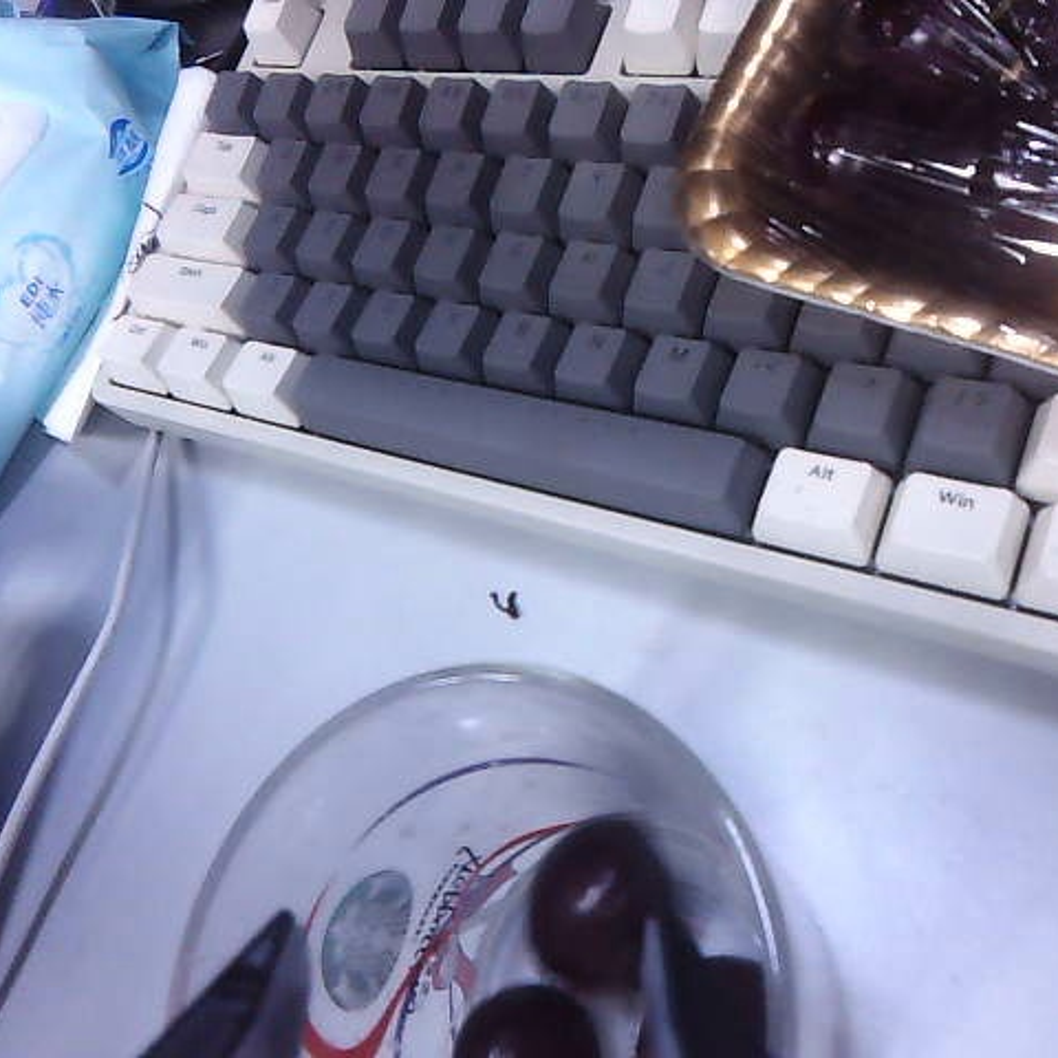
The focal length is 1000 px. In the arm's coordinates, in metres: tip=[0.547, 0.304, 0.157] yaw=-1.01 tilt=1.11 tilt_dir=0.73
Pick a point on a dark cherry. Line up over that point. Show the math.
Dark cherry: pixel (536, 1019)
Where the gripper would land: (720, 1023)
Gap right in the picture: about -0.025 m
Gap up in the picture: about -0.002 m
Picture right, in the arm's axes = (cos(yaw), sin(yaw)) = (cos(-1.01), sin(-1.01)) = (0.532, -0.847)
Picture up, in the arm's axes = (-sin(yaw), cos(yaw)) = (0.847, 0.532)
Move = gap right * picture right + gap up * picture up = -0.025 * (0.532, -0.847) + (-0.002) * (0.847, 0.532) = (-0.015, 0.020) m
New position = tip + move = (0.547, 0.304) + (-0.015, 0.020) = (0.532, 0.324) m
Length of the move = sqrt((-0.015)^2 + 0.020^2) = 0.025 m
Already lined up (within 0.02 m)? 0.025 >= 0.02, so no
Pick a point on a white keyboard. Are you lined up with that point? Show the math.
White keyboard: pixel (422, 285)
Where the gripper would land: (720, 1023)
Gap right in the picture: about -0.053 m
Gap up in the picture: about 0.155 m
Picture right, in the arm's axes = (cos(yaw), sin(yaw)) = (cos(-1.01), sin(-1.01)) = (0.532, -0.847)
Picture up, in the arm's axes = (-sin(yaw), cos(yaw)) = (0.847, 0.532)
Move = gap right * picture right + gap up * picture up = -0.053 * (0.532, -0.847) + 0.155 * (0.847, 0.532) = (0.103, 0.127) m
New position = tip + move = (0.547, 0.304) + (0.103, 0.127) = (0.650, 0.431) m
Length of the move = sqrt(0.103^2 + 0.127^2) = 0.164 m
Lined up (within 0.02 m)? 0.164 >= 0.02, so no
